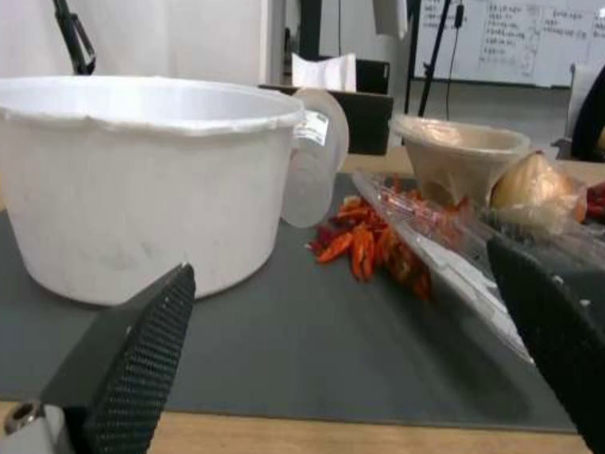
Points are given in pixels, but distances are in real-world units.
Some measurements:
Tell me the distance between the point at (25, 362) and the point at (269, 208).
0.153 m
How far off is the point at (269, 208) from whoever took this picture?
0.272 m
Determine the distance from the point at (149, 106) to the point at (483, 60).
2.562 m
